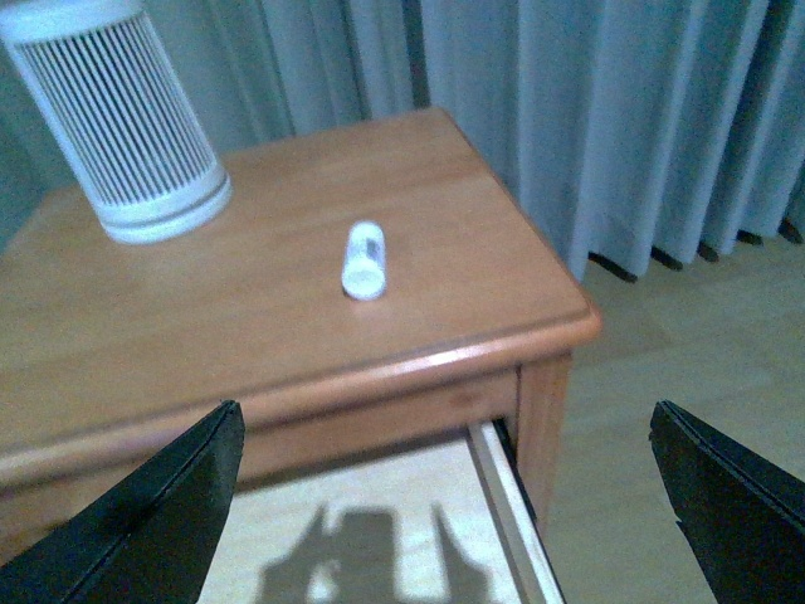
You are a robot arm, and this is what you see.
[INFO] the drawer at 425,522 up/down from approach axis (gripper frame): down by 27.2 cm
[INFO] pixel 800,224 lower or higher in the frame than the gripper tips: higher
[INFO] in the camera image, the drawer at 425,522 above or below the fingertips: below
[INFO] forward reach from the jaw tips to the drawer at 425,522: 17.9 cm
